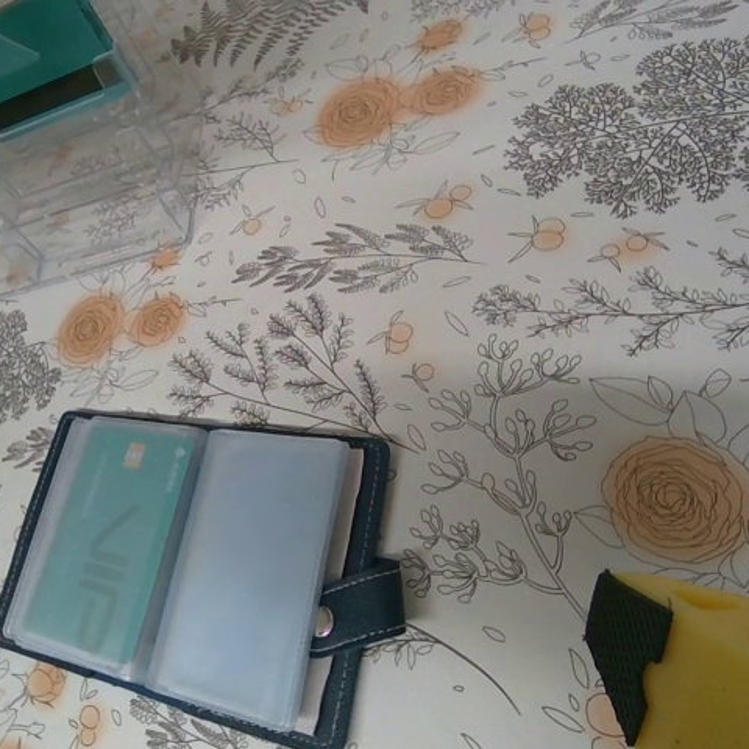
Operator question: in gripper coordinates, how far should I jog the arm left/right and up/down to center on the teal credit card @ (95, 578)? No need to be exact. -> The alignment correction needed for the teal credit card @ (95, 578) in the gripper's own frame is 7 cm left and 10 cm down.
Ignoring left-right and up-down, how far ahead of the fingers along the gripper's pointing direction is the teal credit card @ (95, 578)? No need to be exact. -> It's 11 cm.
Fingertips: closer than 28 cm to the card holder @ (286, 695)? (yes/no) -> Yes
